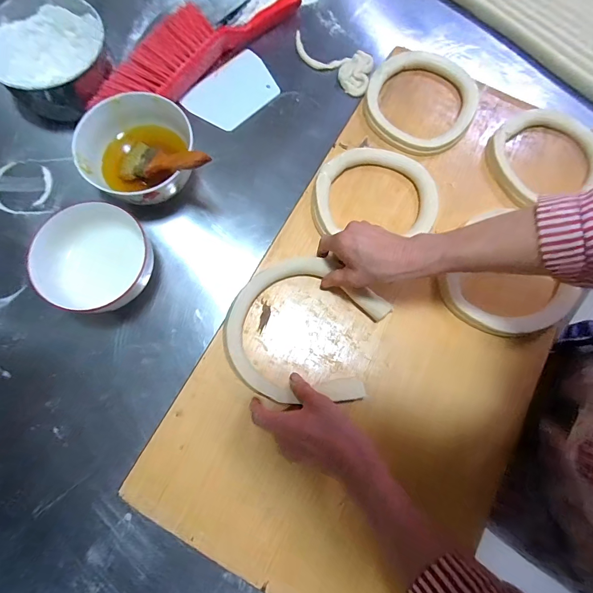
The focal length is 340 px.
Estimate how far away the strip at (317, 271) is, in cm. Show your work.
Edges: (227, 311), (391, 310)
Actual size ≈ 21.7 cm
Apparent size = √((391 - 227)² + (311 - 310)²) = 164 px
Distance = focal length × actual size / apparent size = 340 × 21.7 / 164 = 45.0 cm
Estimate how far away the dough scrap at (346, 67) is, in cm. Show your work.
Edges: (295, 44), (373, 69)
Actual size ≈ 13.3 cm
Apparent size = √((373 - 295)² + (69 - 44)²) = 82 px
Distance = focal length × actual size / apparent size = 340 × 13.3 / 82 = 55.1 cm
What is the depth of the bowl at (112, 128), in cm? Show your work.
Edges: (71, 148), (192, 148)
Actual size ≈ 16.8 cm
Apparent size = 192 - 71 = 121 px
Distance = focal length × actual size / apparent size = 340 × 16.8 / 121 = 47.2 cm
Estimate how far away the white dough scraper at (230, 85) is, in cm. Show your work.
Edges: (194, 115), (263, 62)
Actual size ≈ 13.9 cm
Apparent size = √((263 - 194)² + (115 - 62)²) = 87 px
Distance = focal length × actual size / apparent size = 340 × 13.9 / 87 = 54.3 cm
